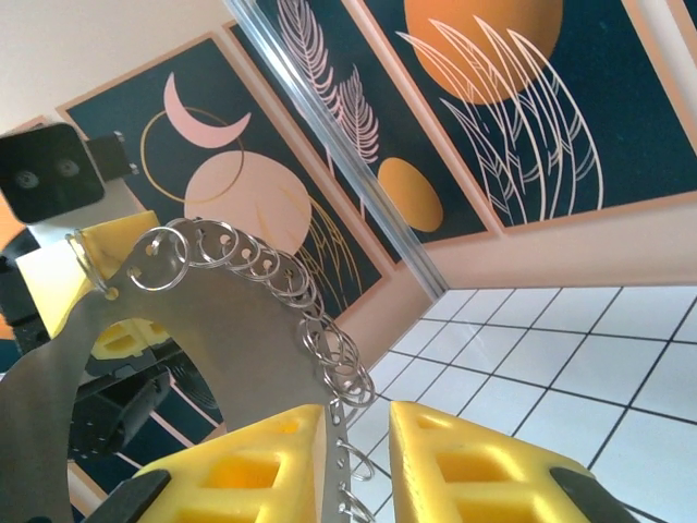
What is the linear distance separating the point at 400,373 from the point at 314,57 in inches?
24.58

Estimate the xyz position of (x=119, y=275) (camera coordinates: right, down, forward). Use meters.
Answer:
(-0.077, 0.003, 0.143)

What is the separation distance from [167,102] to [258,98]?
0.178m

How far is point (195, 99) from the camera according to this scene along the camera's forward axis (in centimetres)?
82.8

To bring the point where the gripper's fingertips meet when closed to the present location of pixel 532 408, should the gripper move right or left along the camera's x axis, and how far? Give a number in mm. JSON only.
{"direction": "right", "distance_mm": 222}

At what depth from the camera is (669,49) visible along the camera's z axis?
0.420m

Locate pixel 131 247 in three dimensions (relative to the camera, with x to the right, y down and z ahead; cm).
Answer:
(-7.6, -0.6, 14.9)

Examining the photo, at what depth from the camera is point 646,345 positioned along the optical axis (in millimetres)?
490

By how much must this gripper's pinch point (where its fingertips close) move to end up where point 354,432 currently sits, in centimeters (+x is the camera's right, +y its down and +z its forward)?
(0.8, 24.2, 62.3)

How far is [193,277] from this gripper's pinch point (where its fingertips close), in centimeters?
8.8

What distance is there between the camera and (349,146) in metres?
0.926

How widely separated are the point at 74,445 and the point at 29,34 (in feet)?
2.470

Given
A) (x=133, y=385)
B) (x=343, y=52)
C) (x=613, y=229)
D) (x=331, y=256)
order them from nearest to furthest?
1. (x=133, y=385)
2. (x=613, y=229)
3. (x=343, y=52)
4. (x=331, y=256)

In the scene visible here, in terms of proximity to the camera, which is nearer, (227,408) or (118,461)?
(227,408)

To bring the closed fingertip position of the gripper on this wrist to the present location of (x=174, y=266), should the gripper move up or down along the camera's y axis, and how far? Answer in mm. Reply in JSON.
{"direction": "up", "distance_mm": 34}

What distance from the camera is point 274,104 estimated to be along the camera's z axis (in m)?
0.895

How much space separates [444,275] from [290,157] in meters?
0.432

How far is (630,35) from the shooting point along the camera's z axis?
1.427ft

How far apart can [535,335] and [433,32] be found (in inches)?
18.10

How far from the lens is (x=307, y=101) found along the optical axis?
2.961 ft

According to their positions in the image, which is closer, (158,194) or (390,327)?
(158,194)

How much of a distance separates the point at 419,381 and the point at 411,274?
33.4 centimetres

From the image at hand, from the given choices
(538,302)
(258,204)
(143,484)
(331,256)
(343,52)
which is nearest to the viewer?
(143,484)

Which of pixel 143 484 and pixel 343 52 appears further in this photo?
pixel 343 52

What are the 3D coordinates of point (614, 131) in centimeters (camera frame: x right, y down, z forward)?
(31.6, -15.9, 50.5)

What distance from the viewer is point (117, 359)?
0.177 m

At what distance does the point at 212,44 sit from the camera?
84.6 cm
